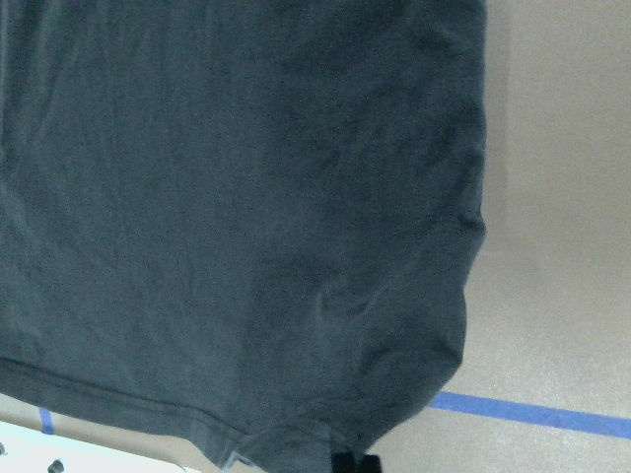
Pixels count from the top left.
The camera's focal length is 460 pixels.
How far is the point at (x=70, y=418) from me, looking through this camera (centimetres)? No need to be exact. The point at (x=70, y=418) sits about 32 centimetres away.
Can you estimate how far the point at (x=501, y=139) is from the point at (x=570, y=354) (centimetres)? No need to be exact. That's roughly 10 centimetres.
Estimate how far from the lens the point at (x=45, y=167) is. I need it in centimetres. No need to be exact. Looks like 28 centimetres.
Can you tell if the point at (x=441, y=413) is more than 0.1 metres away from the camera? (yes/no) Yes
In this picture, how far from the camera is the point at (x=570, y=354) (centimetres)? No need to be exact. About 21 centimetres.
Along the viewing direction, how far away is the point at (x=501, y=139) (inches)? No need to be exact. That's 8 inches.
